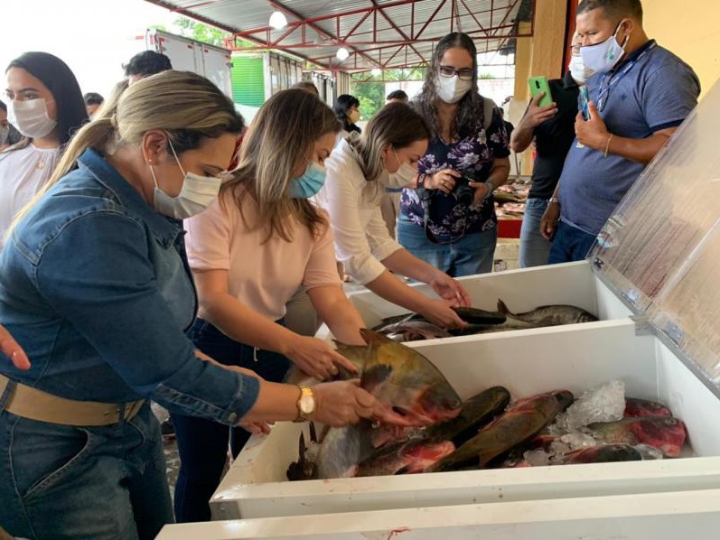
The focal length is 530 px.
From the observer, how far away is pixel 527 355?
159 cm

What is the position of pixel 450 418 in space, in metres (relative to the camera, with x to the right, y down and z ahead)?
(0.23, 0.38, 1.36)

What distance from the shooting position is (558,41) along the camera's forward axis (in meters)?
6.98

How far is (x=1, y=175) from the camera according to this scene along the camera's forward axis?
2.11m

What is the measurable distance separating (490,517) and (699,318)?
0.89m

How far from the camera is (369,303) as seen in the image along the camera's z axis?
7.41 ft

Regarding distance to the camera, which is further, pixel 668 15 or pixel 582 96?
pixel 668 15

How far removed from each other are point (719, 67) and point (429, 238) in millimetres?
1993

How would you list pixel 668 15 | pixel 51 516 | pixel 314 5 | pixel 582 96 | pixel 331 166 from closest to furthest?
pixel 51 516
pixel 331 166
pixel 582 96
pixel 668 15
pixel 314 5

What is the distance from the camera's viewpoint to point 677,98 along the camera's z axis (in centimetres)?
200

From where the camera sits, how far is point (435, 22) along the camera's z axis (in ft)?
50.4

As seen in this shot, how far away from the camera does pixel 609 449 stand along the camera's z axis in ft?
3.73

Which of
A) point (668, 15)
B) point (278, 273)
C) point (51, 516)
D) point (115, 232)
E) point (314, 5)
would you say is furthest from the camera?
point (314, 5)

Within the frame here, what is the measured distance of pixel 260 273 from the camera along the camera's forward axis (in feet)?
5.48

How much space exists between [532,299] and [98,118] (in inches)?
70.3

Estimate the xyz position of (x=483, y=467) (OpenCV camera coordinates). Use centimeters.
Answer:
(27, 44, 116)

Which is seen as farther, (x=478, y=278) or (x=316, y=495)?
(x=478, y=278)

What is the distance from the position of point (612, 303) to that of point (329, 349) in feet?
3.67

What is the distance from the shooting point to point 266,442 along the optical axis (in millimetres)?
1190

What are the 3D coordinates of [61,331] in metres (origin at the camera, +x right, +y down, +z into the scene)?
(-0.56, 0.12, 1.00)

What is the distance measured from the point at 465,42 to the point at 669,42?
203cm

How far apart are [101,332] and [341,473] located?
626mm

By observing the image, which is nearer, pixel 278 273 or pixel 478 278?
pixel 278 273
